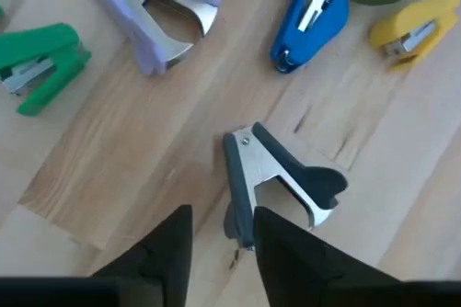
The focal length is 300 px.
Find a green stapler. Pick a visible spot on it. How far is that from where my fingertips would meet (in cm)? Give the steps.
Where the fingertips would meet: pixel (225, 218), depth ≈ 10.9 cm
Green stapler: pixel (34, 59), depth ≈ 11.8 cm
Forward = object depth − fingertip depth = 11.8 − 10.9 = 0.9 cm
Right of the fingertips ≈ -7.5 cm
Down from the fingertips ≈ -6.1 cm
Total distance = √(forward² + right² + down²) = √(0.9² + (-7.5)² + (-6.1)²) = 9.7 cm
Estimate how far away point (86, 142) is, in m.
0.136
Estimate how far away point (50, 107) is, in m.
0.133
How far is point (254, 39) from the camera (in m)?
0.146
